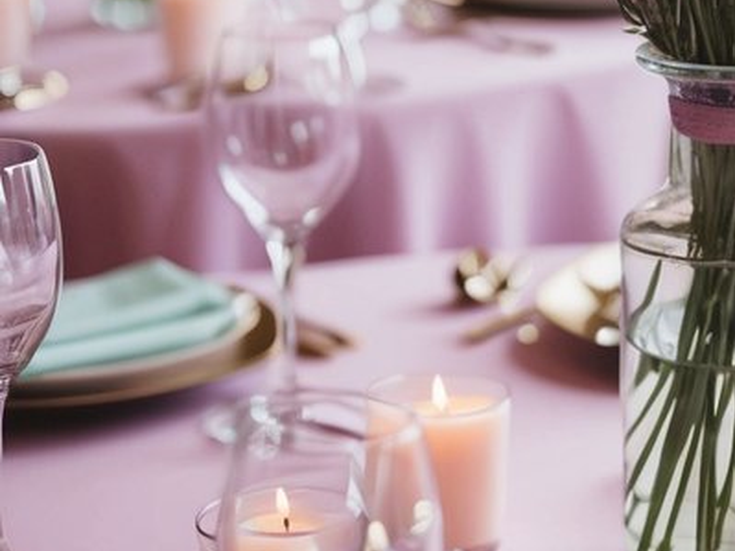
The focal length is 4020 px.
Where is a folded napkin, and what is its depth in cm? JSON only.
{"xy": [133, 316], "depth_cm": 185.1}
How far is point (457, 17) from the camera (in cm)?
264.2
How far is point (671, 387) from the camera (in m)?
1.586
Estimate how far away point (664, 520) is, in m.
1.603
